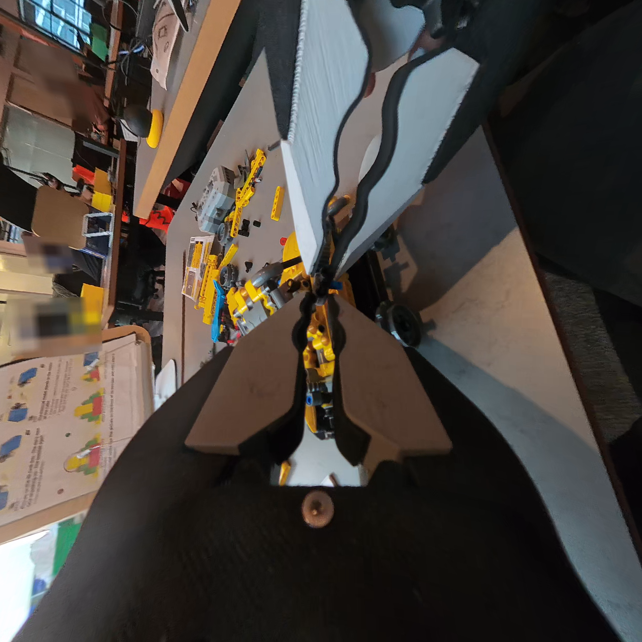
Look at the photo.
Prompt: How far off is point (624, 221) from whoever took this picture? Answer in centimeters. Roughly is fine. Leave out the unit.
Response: 20

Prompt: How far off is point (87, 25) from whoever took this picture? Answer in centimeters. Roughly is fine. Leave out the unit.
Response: 412

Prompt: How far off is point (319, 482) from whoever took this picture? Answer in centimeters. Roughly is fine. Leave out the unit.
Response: 24

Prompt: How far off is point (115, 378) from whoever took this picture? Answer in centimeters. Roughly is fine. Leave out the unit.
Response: 51

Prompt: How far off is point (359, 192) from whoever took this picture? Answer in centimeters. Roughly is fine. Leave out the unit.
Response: 13

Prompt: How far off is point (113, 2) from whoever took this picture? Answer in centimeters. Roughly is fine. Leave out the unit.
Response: 258

